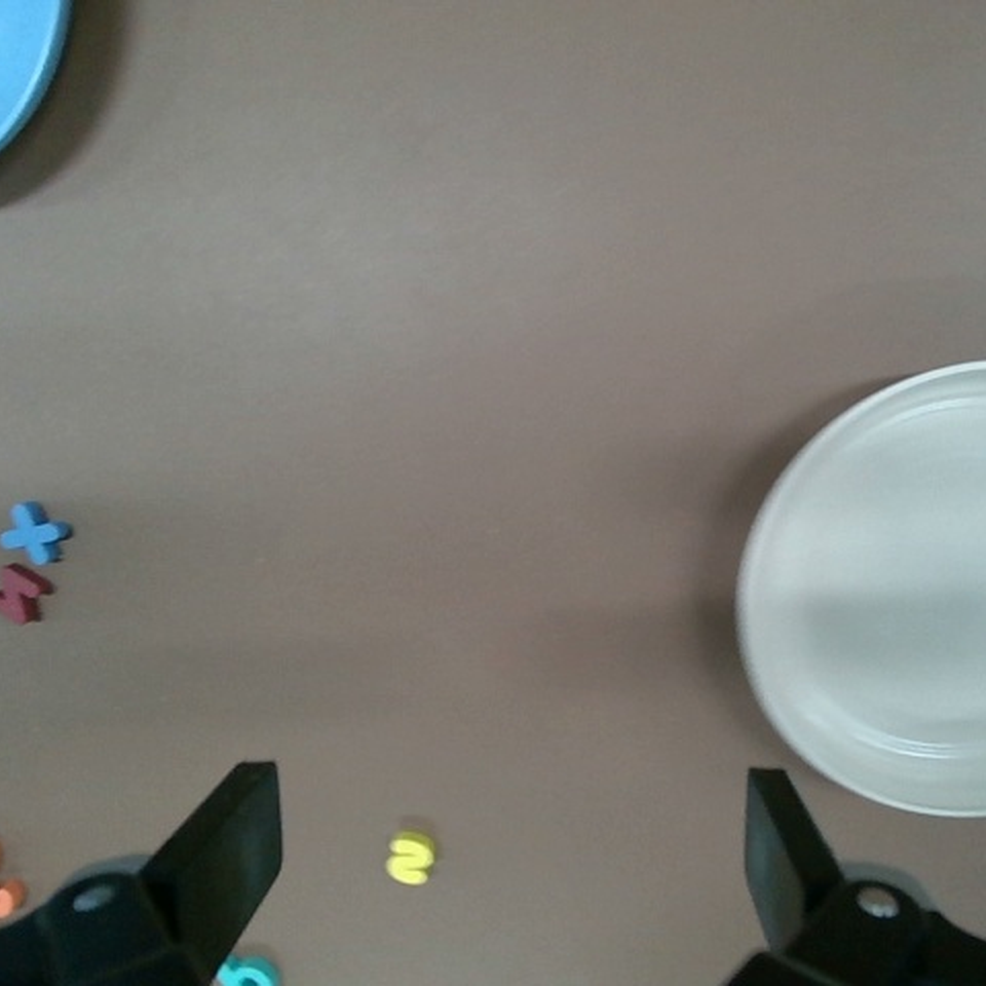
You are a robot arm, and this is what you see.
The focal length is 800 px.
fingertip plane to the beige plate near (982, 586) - 18.3 centimetres.
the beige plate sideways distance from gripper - 19.3 centimetres to the right.
